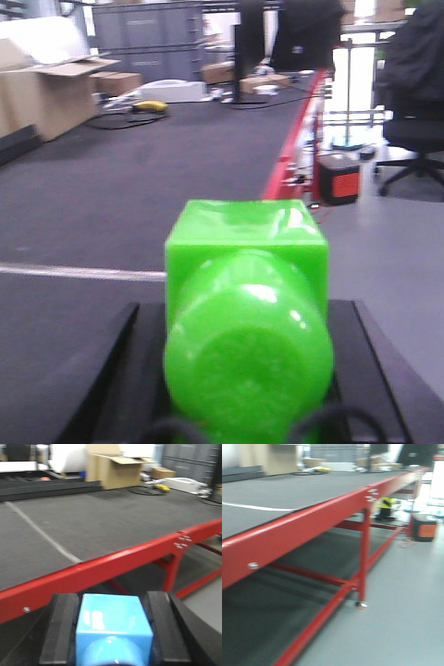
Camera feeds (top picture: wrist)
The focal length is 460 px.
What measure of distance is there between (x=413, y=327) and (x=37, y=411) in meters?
1.946

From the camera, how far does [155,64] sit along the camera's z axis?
8.149 ft

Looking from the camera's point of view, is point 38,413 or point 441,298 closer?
point 38,413

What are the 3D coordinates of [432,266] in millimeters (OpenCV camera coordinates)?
(1008, 215, 2196)

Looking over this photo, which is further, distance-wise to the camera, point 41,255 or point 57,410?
point 41,255

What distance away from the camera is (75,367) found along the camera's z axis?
0.309ft

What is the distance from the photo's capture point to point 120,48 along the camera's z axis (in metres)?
2.495

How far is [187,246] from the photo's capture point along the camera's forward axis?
101mm

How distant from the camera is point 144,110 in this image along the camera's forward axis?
2.076m

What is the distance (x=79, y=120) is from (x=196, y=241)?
1.965 metres

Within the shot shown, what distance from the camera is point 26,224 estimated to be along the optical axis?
1061mm

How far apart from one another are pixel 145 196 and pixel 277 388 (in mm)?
1091

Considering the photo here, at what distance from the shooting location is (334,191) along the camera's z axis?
2.888 m

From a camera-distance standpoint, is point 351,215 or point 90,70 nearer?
point 90,70

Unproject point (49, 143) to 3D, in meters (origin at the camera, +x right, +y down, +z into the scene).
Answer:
(-0.640, -0.291, 1.723)

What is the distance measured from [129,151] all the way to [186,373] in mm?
1515

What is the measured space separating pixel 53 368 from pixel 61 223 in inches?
19.02

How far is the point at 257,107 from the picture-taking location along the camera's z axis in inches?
77.79

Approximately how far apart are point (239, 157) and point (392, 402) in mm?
1308

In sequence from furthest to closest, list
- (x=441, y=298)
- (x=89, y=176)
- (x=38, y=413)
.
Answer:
(x=441, y=298) → (x=89, y=176) → (x=38, y=413)

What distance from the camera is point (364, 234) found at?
8.329ft

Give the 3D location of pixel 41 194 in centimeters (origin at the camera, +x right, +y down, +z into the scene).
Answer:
(-47.8, -7.3, 123.4)

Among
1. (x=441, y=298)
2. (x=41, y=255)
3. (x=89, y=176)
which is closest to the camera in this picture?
(x=41, y=255)
